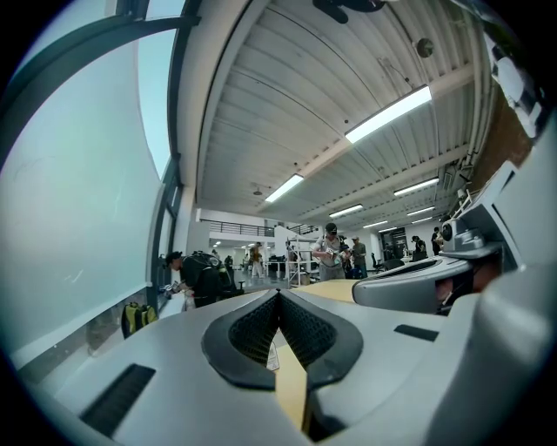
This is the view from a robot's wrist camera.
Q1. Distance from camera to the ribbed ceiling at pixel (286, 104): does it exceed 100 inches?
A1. No

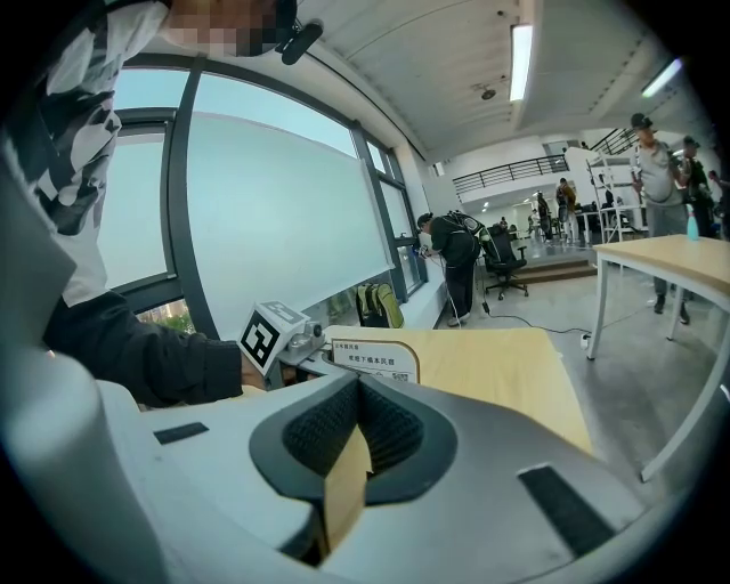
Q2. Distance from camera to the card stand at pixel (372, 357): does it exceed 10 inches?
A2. No

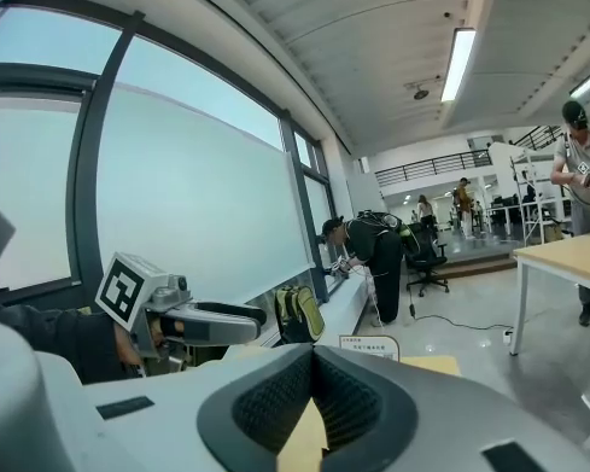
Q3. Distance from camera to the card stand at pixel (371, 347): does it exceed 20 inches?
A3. No

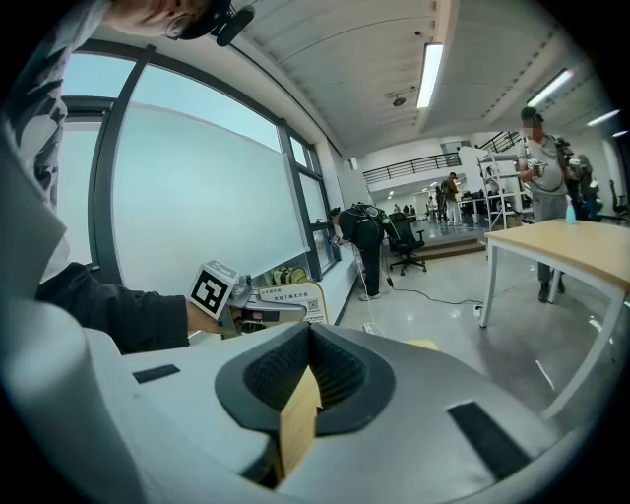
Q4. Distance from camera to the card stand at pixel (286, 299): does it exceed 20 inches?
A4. No

